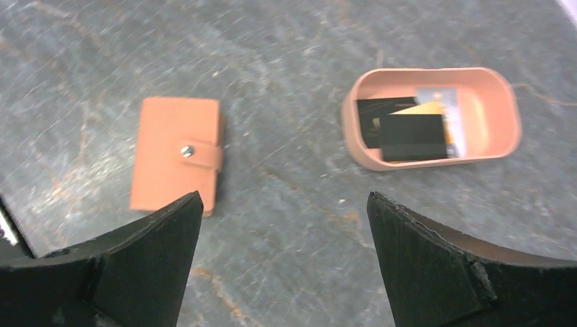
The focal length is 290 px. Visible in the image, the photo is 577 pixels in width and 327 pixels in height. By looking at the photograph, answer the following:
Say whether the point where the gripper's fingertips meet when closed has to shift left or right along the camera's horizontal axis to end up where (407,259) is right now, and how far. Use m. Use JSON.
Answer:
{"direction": "right", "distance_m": 0.043}

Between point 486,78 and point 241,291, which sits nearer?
point 241,291

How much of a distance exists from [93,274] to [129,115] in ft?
0.859

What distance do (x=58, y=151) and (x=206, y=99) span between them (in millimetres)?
148

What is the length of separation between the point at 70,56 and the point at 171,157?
0.501 feet

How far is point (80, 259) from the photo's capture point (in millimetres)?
65

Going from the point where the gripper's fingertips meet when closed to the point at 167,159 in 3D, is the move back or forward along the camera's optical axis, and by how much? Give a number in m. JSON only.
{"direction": "forward", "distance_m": 0.114}

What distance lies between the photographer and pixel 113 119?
288 millimetres

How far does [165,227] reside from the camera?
0.343 ft

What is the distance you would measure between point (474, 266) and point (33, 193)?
0.338 meters

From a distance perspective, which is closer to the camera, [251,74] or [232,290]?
[232,290]

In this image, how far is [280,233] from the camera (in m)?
0.297

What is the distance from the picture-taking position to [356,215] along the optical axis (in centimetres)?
31.3

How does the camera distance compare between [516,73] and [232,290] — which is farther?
[516,73]

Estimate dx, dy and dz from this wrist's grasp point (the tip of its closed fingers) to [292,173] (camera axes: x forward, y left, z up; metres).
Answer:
(0.160, -0.007, 0.007)

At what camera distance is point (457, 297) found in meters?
0.072

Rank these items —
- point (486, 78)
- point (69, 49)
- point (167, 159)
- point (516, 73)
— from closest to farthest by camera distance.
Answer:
point (167, 159) → point (69, 49) → point (486, 78) → point (516, 73)

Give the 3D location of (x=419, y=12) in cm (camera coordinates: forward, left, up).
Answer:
(37.1, -16.9, 19.3)

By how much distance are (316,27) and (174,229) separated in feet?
1.001

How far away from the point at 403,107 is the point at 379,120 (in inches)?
1.42

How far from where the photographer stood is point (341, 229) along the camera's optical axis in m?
0.308

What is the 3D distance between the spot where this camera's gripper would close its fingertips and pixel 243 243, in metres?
0.158

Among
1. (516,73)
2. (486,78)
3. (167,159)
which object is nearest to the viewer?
(167,159)

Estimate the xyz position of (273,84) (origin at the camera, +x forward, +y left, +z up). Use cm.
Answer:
(32.2, 1.4, 8.8)

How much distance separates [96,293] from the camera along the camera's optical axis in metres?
0.068

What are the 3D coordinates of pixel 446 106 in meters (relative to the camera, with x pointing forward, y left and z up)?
(0.347, -0.189, 0.069)

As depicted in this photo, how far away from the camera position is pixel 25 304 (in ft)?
0.174
